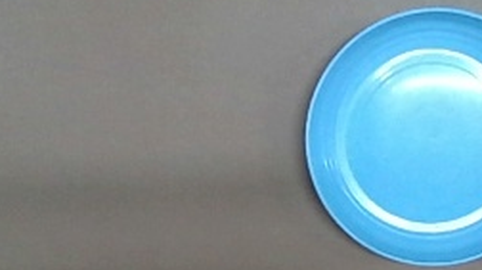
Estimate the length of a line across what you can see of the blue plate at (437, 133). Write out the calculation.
Real size ≈ 19.8 cm
Edges: (436, 8), (436, 265)
Size in the image = 265 − 8 = 257 px
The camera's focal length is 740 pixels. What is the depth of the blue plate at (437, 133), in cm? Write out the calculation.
Distance = focal length × real size / size in the image = 740 × 19.8 / 257 = 57.0 cm
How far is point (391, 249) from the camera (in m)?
0.584
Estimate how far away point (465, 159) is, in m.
0.588
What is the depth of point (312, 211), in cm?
60.1
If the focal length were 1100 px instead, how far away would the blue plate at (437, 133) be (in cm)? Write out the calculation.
Distance = focal length × real size / size in the image = 1100 × 19.8 / 257 = 84.7 cm
